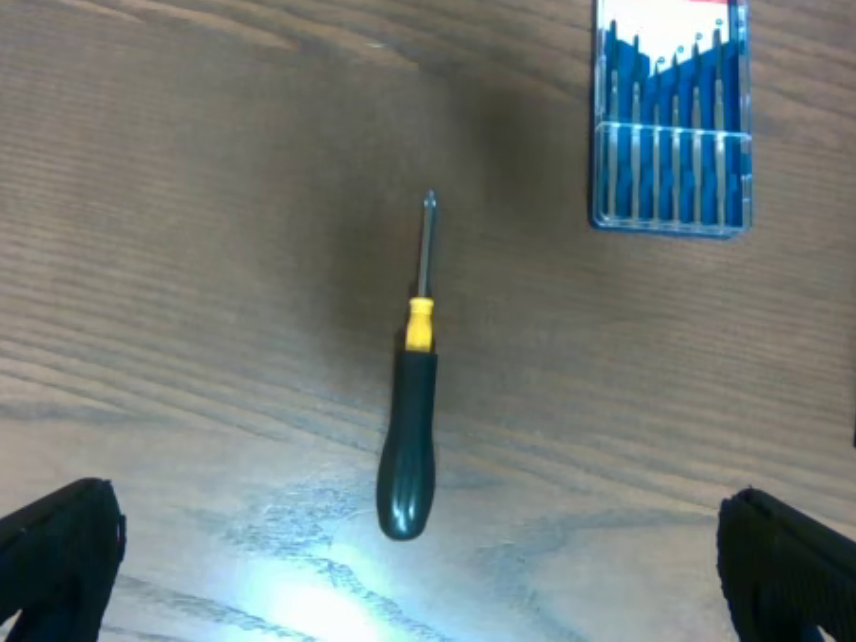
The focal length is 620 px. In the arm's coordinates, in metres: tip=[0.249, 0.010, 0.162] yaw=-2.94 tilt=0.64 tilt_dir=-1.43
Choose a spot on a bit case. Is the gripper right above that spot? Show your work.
Bit case: at (673, 184)
Where the gripper would land: (402, 454)
Gap right in the image ~ 0.122 m
Gap up in the image ~ 0.121 m
Image right, in the arm's axes = (cos(yaw), sin(yaw)) = (cos(-2.94), sin(-2.94)) = (-0.980, -0.200)
Image up, in the arm's axes = (-sin(yaw), cos(yaw)) = (0.200, -0.980)
Move = gap right * image right + gap up * image up = 0.122 * (-0.980, -0.200) + 0.121 * (0.200, -0.980) = (-0.095, -0.143) m
Target = tip + move = (0.249, 0.010) + (-0.095, -0.143) = (0.154, -0.133) m
Distance to move = sqrt((-0.095)**2 + (-0.143)**2) = 0.172 m
Lined up (within 0.02 m)? 0.172 >= 0.02, so no
